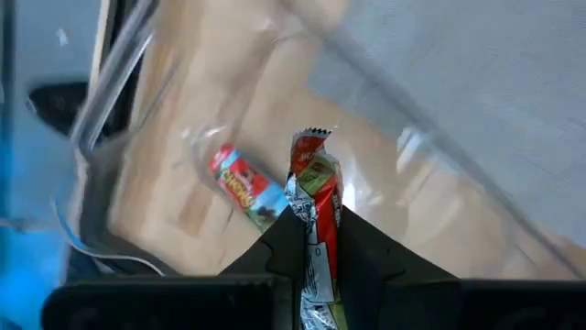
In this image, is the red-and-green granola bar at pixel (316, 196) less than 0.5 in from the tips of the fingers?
no
